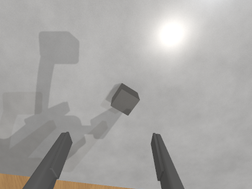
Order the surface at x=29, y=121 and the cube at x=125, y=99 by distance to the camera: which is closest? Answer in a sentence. It looks like the cube at x=125, y=99 is nearer.
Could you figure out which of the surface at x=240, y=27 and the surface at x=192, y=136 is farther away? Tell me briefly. Looks like the surface at x=192, y=136.
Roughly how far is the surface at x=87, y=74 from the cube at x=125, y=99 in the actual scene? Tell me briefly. About 5.7 cm, straight-line.
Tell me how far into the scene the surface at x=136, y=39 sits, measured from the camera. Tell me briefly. Looks like 14.8 cm.
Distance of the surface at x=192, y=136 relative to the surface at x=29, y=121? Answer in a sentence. They're about 24.0 cm apart.
